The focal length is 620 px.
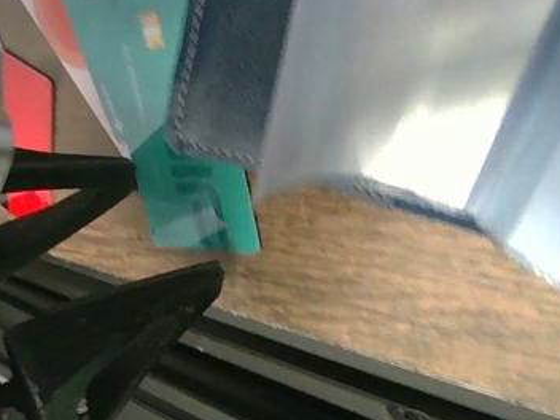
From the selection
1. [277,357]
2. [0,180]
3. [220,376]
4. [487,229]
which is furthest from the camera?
[220,376]

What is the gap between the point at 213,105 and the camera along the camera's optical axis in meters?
0.148

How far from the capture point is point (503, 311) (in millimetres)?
156

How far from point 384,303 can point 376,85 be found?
6.7 centimetres

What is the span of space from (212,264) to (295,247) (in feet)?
0.089

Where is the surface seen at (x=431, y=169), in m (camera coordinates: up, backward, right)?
(0.009, -0.141, 0.033)

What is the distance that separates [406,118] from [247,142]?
0.121 feet

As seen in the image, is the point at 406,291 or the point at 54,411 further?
the point at 406,291

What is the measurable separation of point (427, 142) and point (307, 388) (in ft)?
0.355

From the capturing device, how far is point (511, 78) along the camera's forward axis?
4.98 inches

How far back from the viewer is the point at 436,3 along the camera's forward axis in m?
0.126

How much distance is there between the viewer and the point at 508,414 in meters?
0.164

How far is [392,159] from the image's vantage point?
143 millimetres

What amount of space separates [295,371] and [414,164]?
0.331 feet

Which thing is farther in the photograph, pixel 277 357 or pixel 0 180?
pixel 277 357

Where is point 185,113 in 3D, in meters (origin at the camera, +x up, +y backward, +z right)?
(0.023, -0.150, -0.023)

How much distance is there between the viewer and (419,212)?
0.491ft

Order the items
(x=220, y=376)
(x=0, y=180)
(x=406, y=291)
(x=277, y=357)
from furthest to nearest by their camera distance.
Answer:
(x=220, y=376) > (x=277, y=357) > (x=406, y=291) > (x=0, y=180)

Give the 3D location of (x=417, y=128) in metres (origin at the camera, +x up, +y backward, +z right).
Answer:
(0.017, -0.138, 0.029)

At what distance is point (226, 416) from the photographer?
23.6cm

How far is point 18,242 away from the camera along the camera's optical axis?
0.214 meters

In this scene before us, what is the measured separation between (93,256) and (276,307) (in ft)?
0.339

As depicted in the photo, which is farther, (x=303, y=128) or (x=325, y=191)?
(x=325, y=191)
